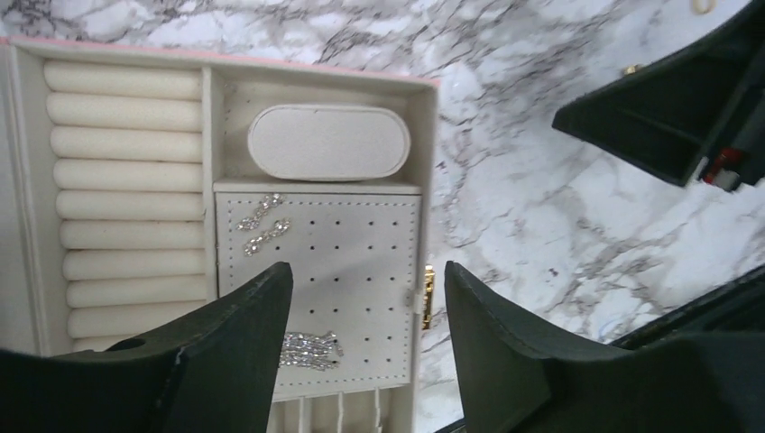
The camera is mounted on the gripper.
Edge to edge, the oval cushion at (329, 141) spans 3.3 centimeters.
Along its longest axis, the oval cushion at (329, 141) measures 7.2 centimeters.
